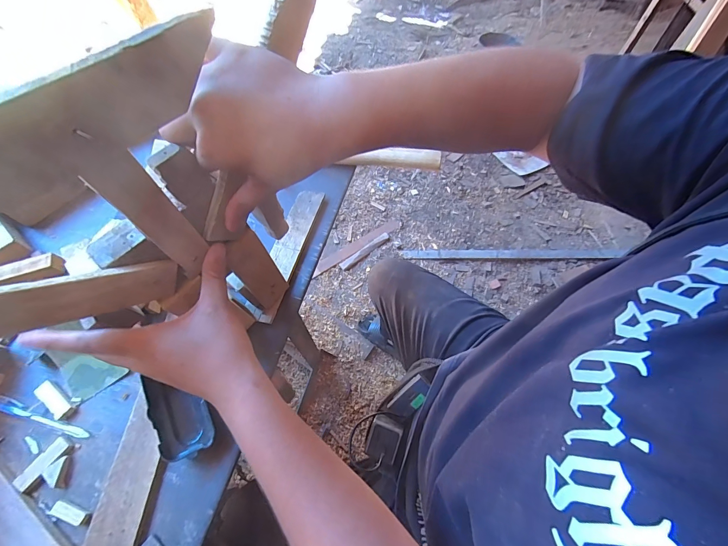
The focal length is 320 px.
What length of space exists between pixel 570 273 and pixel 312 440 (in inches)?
52.36

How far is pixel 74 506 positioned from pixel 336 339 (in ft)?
2.682

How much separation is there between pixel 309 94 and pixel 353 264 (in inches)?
43.32

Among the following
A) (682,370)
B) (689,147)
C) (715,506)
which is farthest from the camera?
(689,147)

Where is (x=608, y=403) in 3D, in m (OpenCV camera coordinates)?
(0.126, 0.067, 0.165)

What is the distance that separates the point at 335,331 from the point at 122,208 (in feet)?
3.104

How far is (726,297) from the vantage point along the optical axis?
0.524 ft

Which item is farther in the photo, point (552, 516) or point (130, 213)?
point (130, 213)

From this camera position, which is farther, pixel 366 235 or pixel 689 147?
pixel 366 235

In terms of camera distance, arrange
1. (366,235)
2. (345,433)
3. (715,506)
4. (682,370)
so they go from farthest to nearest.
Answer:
(366,235), (345,433), (682,370), (715,506)

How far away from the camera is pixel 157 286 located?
27.2 centimetres

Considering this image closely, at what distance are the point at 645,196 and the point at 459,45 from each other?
8.647 ft

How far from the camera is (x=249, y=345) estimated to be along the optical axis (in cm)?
28.4

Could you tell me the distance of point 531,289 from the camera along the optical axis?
126.1 centimetres

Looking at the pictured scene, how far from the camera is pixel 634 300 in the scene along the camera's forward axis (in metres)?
0.201

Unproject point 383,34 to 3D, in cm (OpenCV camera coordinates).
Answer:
(13.6, -168.8, 227.4)

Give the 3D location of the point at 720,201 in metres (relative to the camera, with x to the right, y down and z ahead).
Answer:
(0.224, -0.045, 0.202)

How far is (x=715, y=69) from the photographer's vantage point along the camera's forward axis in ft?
0.721

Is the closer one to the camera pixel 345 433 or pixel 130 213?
pixel 130 213

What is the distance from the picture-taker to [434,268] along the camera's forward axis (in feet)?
4.297

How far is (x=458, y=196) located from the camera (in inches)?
59.66

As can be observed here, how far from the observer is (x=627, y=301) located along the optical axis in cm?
20.5
